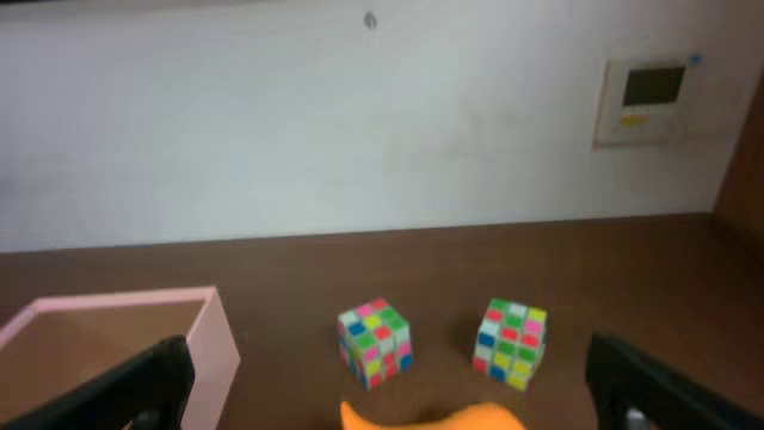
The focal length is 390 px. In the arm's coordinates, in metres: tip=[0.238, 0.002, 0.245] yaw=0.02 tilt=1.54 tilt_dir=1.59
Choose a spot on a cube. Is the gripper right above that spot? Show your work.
Cube: pixel (375, 336)
Spot straight below the gripper: below the picture
Gap right in the picture ≈ -0.018 m
Gap up in the picture ≈ 0.216 m
Picture right, in the arm's axes = (cos(yaw), sin(yaw)) = (cos(0.02), sin(0.02)) = (1.000, 0.020)
Picture up, in the arm's axes = (-sin(yaw), cos(yaw)) = (-0.020, 1.000)
Move = gap right × picture right + gap up × picture up = -0.018 × (1.000, 0.020) + 0.216 × (-0.020, 1.000) = (-0.022, 0.216) m
New position = tip + move = (0.238, 0.002) + (-0.022, 0.216) = (0.216, 0.218) m
Length of the move = √((-0.022)² + 0.216²) = 0.217 m
Lined up (within 0.02 m)? 0.217 ≥ 0.02, so no
